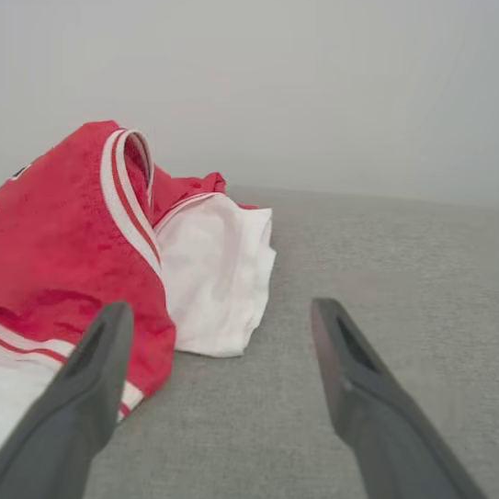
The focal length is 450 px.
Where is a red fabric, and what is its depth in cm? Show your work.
Position in the image: (48, 261)
Endpoints: (39, 340), (138, 137)
Apparent size = √((138 - 39)² + (340 - 137)²) = 226 px
Actual size ≈ 12.4 cm
Depth = focal length · actual size / apparent size = 450 · 12.4 / 226 = 24.7 cm
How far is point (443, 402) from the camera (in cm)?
22.9
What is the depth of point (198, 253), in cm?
28.5
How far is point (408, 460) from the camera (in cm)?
6.3
